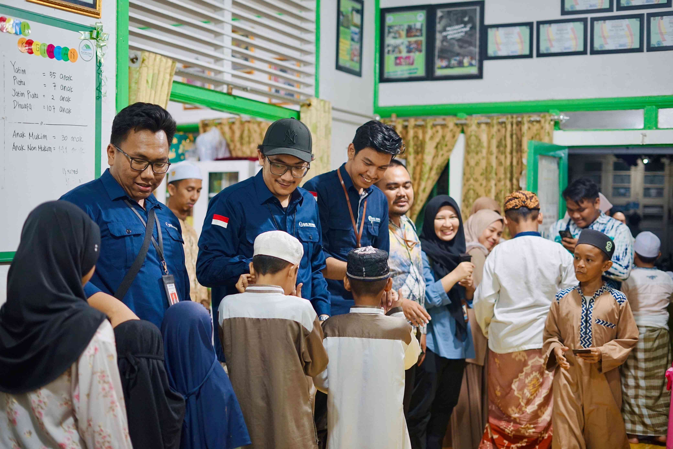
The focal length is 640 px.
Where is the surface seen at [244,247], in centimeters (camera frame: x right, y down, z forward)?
(-35, 9, 242)

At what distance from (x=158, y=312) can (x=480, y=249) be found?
2.99 metres

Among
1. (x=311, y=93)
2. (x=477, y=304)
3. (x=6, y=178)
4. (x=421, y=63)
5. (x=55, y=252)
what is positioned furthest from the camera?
(x=421, y=63)

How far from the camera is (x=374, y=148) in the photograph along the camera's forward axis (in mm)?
2760

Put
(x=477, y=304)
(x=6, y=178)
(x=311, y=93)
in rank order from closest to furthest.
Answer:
(x=6, y=178) → (x=477, y=304) → (x=311, y=93)

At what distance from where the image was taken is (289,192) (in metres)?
2.43

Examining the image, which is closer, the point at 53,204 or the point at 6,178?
the point at 53,204

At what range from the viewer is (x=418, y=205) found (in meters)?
6.93

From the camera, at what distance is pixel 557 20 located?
21.1 feet

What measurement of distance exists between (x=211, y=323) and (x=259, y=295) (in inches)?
15.8

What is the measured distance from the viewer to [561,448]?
3.48m

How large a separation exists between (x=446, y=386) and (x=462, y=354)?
232mm

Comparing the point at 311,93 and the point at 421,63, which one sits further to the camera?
the point at 421,63

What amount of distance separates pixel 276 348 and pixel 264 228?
0.49 meters

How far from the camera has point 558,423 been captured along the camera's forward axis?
139 inches

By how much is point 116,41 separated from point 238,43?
191 centimetres

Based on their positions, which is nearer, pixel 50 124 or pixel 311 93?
pixel 50 124

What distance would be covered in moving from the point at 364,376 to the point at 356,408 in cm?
12

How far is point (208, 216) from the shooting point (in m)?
2.40

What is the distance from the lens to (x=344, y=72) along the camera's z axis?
21.5 feet

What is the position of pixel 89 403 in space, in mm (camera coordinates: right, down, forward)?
(-561, 406, 1452)

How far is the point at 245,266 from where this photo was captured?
7.46 feet

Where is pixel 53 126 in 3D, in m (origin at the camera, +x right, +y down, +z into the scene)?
(-1.42, -0.49, 3.21)
